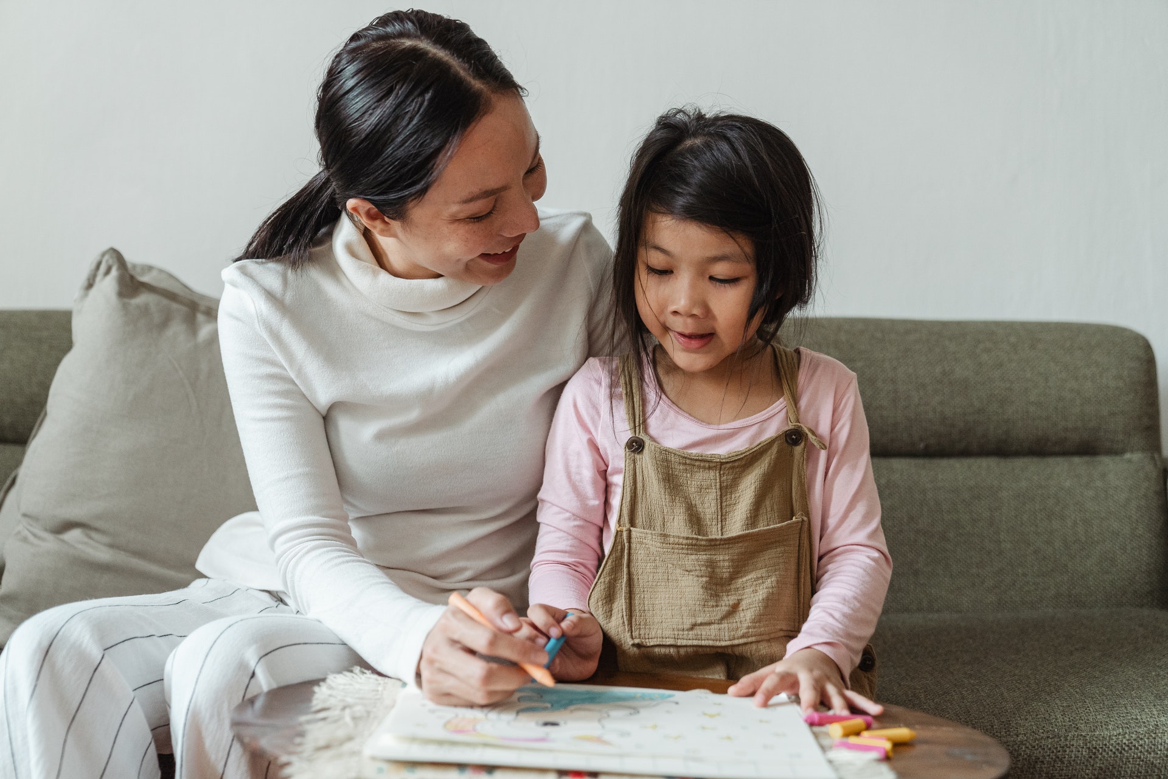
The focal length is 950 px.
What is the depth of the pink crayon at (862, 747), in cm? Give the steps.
Opposite edges: (833, 743), (889, 751)
Actual size ≈ 4.3 cm
Apparent size = √((889 − 833)² + (751 − 743)²) = 57 px
Depth = focal length × actual size / apparent size = 950 × 4.3 / 57 = 71.7 cm
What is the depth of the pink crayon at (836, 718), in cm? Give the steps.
Opposite edges: (803, 718), (872, 721)
Actual size ≈ 5.6 cm
Apparent size = √((872 − 803)² + (721 − 718)²) = 69 px
Depth = focal length × actual size / apparent size = 950 × 5.6 / 69 = 77.1 cm
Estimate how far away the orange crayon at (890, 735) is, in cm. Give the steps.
Opposite edges: (858, 734), (915, 734)
Actual size ≈ 4.5 cm
Apparent size = 915 − 858 = 57 px
Depth = focal length × actual size / apparent size = 950 × 4.5 / 57 = 75.0 cm
